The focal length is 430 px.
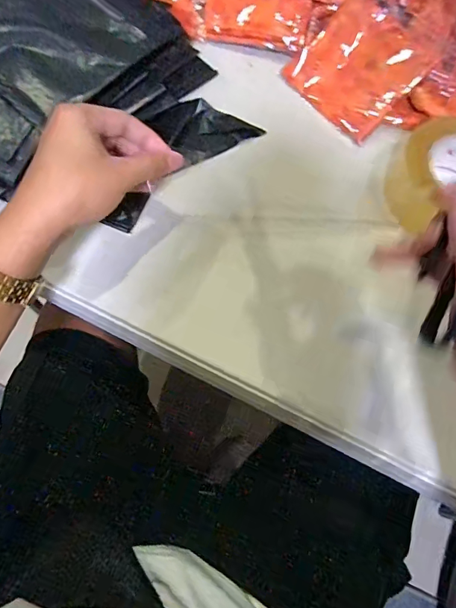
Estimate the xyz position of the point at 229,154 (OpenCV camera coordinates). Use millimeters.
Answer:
(1, -159, 449)

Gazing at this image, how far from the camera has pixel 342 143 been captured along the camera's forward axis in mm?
473

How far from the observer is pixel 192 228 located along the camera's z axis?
42.1cm

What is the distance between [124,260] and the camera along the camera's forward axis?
402 mm

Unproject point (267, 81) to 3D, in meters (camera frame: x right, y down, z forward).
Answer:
(0.046, -0.262, 0.496)

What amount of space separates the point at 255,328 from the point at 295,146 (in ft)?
0.69

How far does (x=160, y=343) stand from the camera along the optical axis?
0.40 m

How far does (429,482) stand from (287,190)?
294 mm

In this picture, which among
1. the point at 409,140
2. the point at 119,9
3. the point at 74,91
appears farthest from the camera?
the point at 409,140

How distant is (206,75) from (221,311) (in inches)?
11.18

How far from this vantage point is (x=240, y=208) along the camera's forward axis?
433 mm

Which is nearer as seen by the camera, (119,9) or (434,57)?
(119,9)

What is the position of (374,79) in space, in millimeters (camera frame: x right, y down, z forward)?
(165, -254, 481)

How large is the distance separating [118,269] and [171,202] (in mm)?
86

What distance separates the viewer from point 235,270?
0.42 meters

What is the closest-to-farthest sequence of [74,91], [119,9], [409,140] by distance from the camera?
[74,91] < [119,9] < [409,140]

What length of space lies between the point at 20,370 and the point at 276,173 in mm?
440

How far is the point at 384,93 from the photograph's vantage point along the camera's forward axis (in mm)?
478

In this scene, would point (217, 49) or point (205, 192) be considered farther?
point (217, 49)

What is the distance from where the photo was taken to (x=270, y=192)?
441 mm

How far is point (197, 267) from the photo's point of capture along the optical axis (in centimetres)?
41.4

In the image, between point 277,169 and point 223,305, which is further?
point 277,169

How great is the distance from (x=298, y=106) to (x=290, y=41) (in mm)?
83
